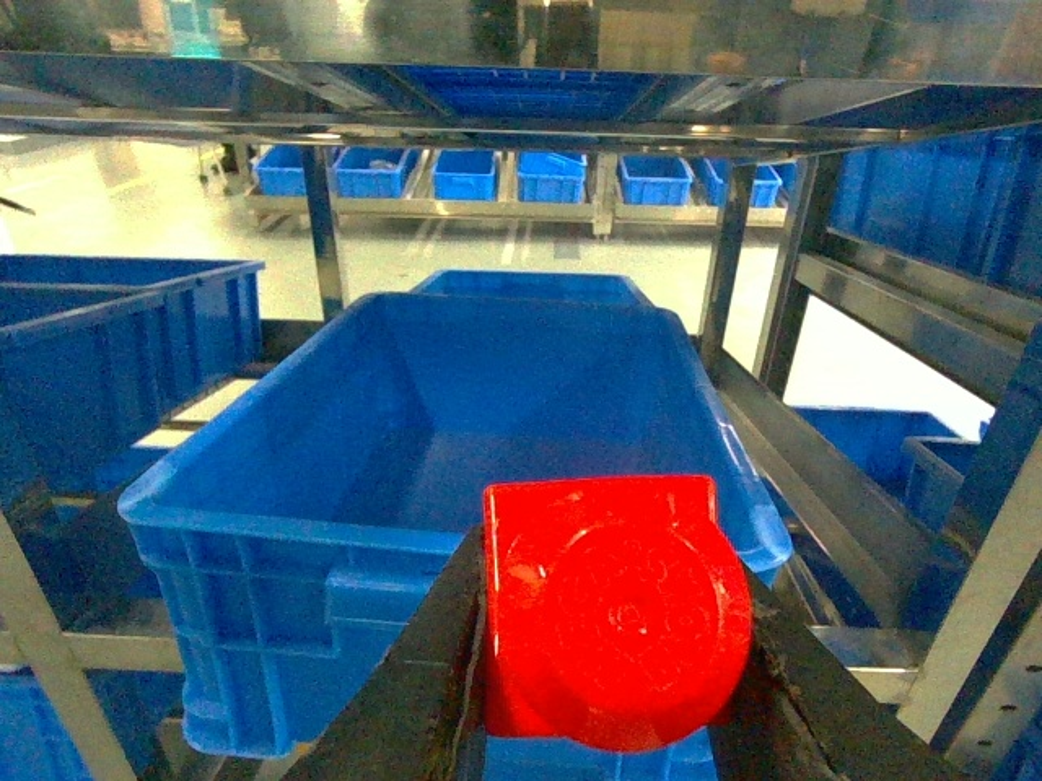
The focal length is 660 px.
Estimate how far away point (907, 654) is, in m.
0.452
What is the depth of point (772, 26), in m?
0.250
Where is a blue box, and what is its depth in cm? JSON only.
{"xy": [381, 443], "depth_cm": 69.5}
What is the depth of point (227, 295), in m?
0.990
